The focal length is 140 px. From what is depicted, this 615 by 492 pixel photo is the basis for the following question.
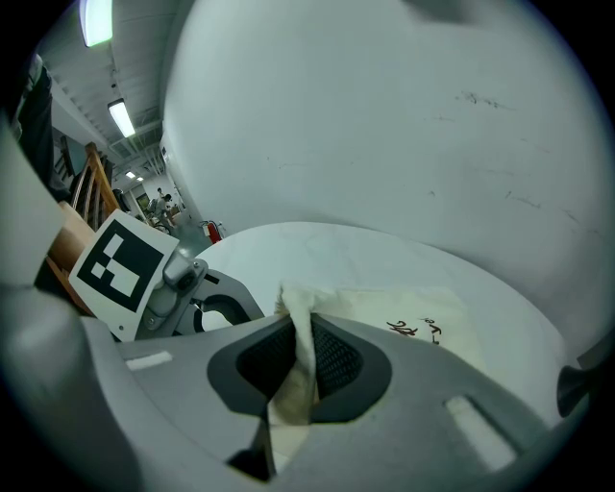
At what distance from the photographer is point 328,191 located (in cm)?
40.1

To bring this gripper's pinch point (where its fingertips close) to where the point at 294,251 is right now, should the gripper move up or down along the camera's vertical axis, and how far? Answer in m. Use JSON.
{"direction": "up", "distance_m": 0.034}

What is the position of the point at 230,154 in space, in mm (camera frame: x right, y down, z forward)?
(-384, -455, 616)

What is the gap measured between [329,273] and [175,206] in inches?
200.29

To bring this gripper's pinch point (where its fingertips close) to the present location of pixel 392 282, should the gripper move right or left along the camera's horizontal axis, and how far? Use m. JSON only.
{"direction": "right", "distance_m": 0.167}

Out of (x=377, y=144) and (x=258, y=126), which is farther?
(x=258, y=126)

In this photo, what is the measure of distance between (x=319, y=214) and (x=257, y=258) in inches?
9.60

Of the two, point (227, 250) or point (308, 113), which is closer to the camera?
point (308, 113)

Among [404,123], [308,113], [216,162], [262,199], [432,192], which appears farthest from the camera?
[216,162]

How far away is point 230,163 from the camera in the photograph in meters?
0.669

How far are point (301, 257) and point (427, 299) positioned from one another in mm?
267

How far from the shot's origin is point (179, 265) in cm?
10.1

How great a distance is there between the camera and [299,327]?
99 millimetres

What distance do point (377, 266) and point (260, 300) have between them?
9.59 inches

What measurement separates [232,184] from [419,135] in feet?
2.960

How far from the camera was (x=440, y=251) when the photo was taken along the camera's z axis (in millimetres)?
263

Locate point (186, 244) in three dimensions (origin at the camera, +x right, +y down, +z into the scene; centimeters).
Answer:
(-225.5, 1.3, 229.4)

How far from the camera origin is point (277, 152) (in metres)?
0.433

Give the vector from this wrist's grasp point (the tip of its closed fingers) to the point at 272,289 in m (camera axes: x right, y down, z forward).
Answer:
(-0.062, 0.041, 0.179)

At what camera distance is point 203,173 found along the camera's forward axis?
106.2 cm

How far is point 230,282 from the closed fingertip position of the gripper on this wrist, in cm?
8.9

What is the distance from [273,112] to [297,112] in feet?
0.324

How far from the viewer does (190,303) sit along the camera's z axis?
114mm

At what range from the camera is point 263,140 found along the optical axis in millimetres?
436

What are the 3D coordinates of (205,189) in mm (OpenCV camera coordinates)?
(-1040, -559, 1269)

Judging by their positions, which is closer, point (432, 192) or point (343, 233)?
point (432, 192)

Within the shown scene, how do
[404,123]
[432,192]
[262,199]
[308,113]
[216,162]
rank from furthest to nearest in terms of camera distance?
[216,162] > [262,199] > [308,113] > [432,192] > [404,123]
